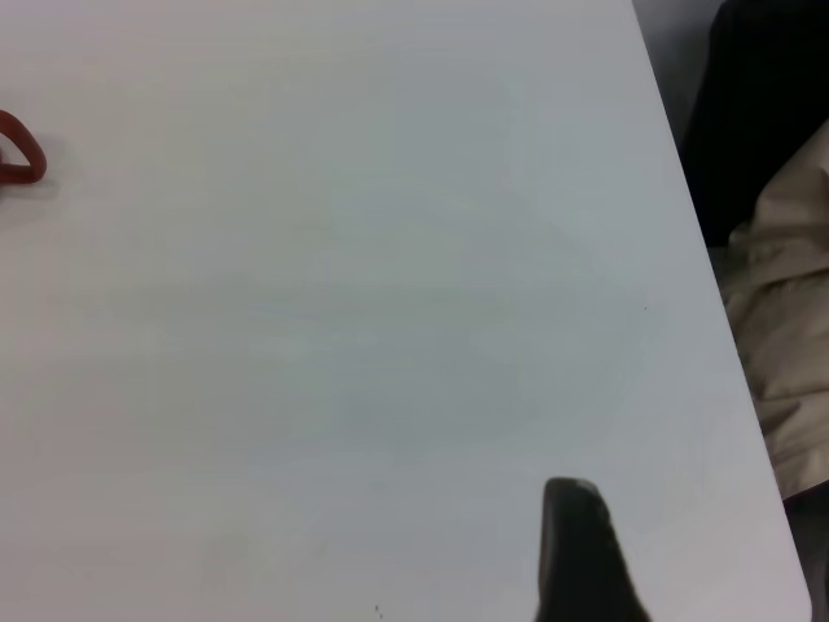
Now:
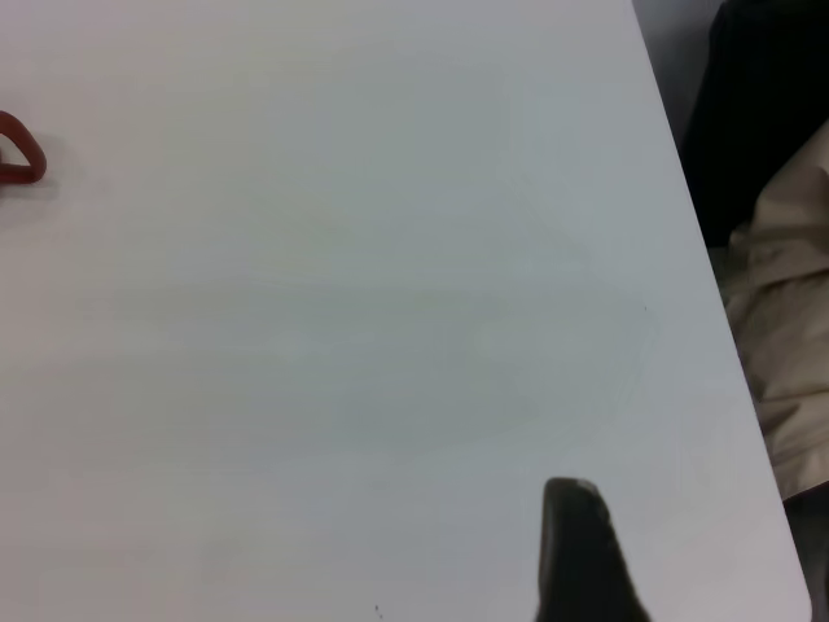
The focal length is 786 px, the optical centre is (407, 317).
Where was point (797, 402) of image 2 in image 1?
[798, 401]
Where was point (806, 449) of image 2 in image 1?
[807, 447]
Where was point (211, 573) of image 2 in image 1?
[211, 572]
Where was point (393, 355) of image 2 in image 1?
[392, 355]
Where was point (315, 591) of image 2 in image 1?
[314, 590]
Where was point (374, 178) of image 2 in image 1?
[374, 177]
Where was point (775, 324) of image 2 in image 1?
[775, 323]
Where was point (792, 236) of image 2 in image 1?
[792, 235]
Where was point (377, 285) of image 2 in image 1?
[376, 285]
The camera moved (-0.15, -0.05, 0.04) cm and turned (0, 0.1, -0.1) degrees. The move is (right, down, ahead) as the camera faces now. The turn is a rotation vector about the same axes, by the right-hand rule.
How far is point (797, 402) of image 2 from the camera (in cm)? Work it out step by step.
Same point in image 1: (798, 401)
Lens distortion: small
Corrected for the turn = (798, 401) rotated by (0, -0.1, 0.1) degrees = (796, 402)
Disparity in x = 796 - 797 = -1 px, too small to triangulate
Depth ~ 80.5 cm
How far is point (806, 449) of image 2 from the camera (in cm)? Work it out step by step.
Same point in image 1: (807, 447)
Lens distortion: small
Corrected for the turn = (807, 447) rotated by (0, -0.1, 0.1) degrees = (805, 448)
Disparity in x = 805 - 806 = -1 px, too small to triangulate
Depth ~ 78.5 cm
